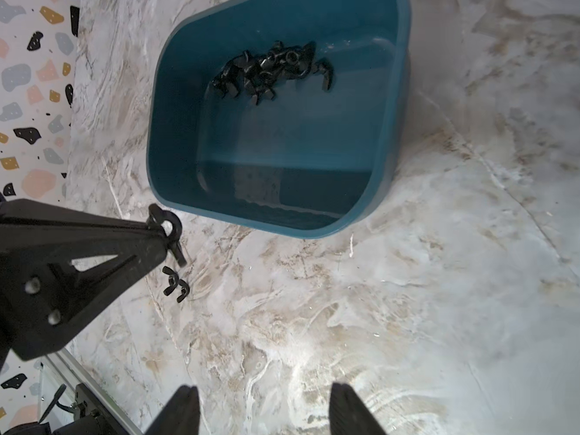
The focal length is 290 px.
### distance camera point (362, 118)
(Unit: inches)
9 in

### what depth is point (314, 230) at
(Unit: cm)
19 cm

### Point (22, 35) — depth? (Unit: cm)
54 cm

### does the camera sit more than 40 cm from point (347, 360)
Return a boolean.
False

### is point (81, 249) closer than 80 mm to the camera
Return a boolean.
False

